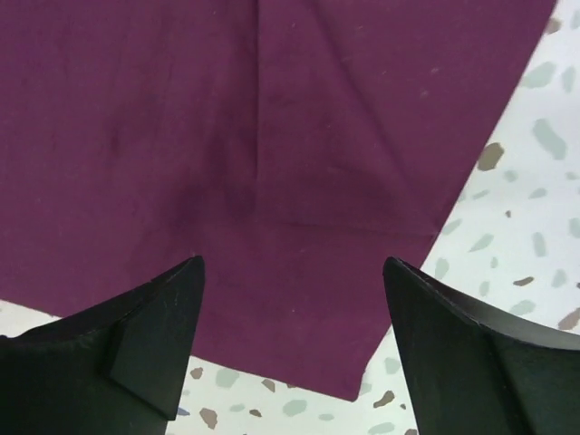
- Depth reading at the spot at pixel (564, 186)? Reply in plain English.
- The distance between the lens and the spot at pixel (564, 186) is 23.2 cm.
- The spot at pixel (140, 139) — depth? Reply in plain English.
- The distance from the camera to the spot at pixel (140, 139) comes out to 20.6 cm.
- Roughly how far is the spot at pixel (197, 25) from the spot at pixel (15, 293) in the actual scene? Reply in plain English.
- The distance separating the spot at pixel (197, 25) and the spot at pixel (15, 293) is roughly 20.5 cm.
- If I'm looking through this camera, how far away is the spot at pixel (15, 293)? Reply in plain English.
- The distance from the camera to the spot at pixel (15, 293) comes out to 23.1 cm.
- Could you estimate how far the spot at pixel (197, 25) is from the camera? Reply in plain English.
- The depth of the spot at pixel (197, 25) is 19.1 cm.
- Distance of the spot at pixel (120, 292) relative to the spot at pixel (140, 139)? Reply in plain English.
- In the real scene, the spot at pixel (140, 139) and the spot at pixel (120, 292) are separated by 10.2 cm, point to point.
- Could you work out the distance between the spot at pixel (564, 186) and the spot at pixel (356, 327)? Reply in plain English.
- Between the spot at pixel (564, 186) and the spot at pixel (356, 327), the distance is 16.7 cm.
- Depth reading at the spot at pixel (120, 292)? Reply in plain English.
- The camera is separated from the spot at pixel (120, 292) by 23.5 cm.
